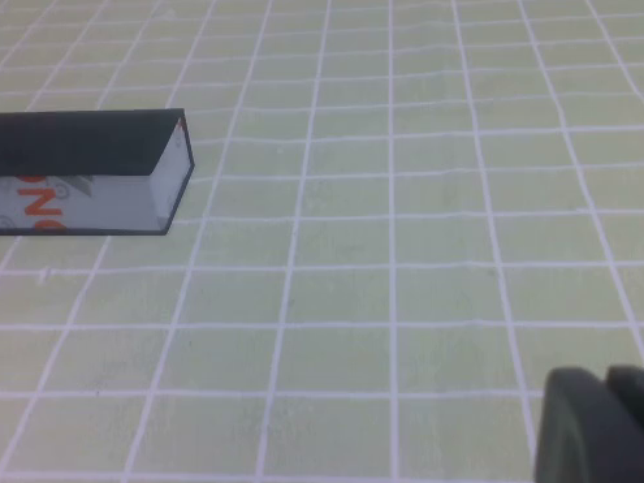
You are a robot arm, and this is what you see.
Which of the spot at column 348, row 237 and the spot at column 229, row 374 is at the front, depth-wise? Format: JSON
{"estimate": "spot at column 229, row 374"}
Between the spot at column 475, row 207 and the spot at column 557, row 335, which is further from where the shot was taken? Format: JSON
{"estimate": "spot at column 475, row 207"}
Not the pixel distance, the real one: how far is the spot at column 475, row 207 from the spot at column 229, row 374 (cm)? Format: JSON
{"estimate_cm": 17.1}
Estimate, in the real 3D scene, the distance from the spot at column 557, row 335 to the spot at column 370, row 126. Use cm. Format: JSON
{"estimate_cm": 21.1}
